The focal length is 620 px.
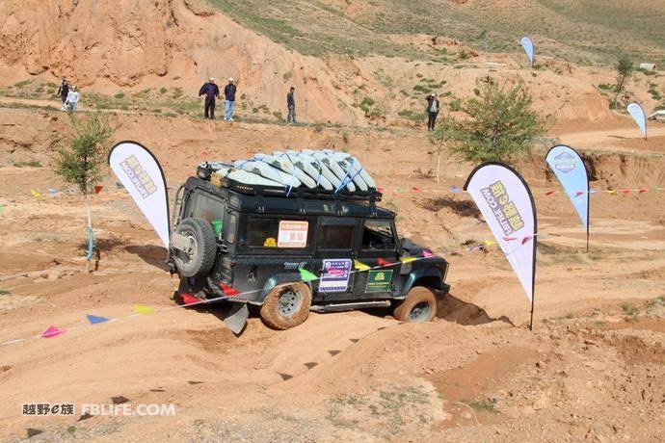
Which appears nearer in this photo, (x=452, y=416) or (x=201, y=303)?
(x=452, y=416)

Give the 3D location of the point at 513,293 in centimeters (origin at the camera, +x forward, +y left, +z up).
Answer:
(1224, -355, -141)

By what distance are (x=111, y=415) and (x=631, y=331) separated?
25.5 ft

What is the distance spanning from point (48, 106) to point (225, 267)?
1906 cm

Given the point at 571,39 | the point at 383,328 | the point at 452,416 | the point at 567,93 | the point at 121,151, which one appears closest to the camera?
the point at 452,416

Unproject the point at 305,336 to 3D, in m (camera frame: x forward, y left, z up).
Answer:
(8.92, 0.39, -1.65)

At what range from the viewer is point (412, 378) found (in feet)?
25.1

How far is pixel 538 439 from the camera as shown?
6238mm

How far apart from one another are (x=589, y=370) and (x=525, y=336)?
1.42m

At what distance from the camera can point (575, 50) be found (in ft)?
210

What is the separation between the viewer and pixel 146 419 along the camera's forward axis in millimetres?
6023

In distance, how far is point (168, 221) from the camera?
1081 centimetres

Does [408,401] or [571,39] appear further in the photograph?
[571,39]

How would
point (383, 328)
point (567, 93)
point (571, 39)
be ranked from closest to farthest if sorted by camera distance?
point (383, 328), point (567, 93), point (571, 39)

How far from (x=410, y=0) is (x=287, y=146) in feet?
176

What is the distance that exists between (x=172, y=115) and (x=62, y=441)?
2022 centimetres

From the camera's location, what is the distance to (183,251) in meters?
8.90

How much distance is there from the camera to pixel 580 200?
46.9ft

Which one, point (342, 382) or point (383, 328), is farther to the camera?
point (383, 328)

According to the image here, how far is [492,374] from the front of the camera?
7961mm

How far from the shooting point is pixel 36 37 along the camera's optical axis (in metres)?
29.7

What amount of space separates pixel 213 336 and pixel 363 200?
122 inches

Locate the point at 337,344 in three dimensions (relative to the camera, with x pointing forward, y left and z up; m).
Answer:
(8.79, -0.07, -1.73)
